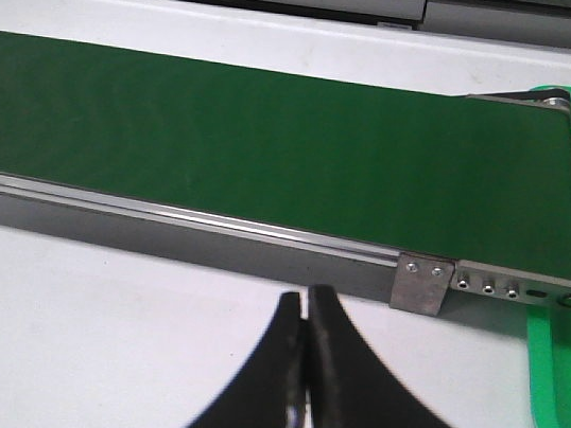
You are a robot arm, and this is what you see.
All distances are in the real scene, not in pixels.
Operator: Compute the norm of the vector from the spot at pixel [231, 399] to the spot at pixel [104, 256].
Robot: Roughly 34.9 cm
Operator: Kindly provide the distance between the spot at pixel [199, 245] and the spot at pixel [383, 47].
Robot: Roughly 30.7 cm
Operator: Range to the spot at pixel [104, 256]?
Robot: Roughly 39.9 cm
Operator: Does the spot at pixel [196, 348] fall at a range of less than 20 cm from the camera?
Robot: No
